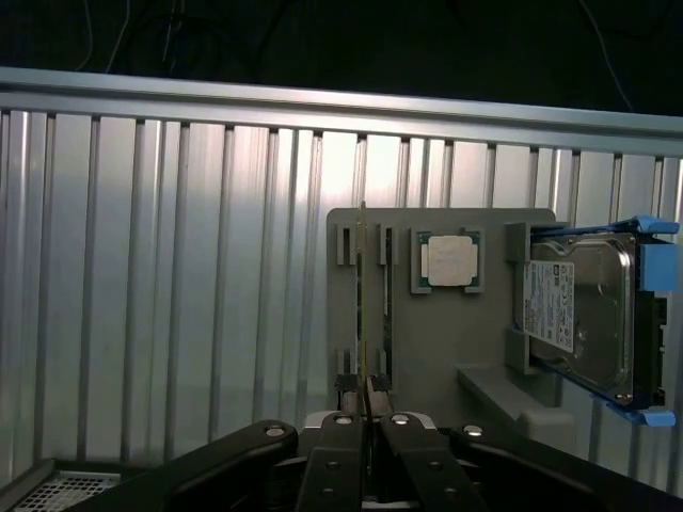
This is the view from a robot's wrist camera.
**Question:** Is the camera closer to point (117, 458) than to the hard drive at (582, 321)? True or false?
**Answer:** False.

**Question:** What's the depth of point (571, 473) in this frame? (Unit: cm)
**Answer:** Close to 8.3 centimetres.

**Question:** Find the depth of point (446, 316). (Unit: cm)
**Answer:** 37.7 centimetres, roughly.

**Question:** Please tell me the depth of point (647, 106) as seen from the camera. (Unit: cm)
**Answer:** About 123.9 centimetres.

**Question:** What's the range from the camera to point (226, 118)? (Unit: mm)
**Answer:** It's roughly 379 millimetres from the lens.

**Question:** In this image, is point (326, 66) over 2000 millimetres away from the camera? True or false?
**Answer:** False.

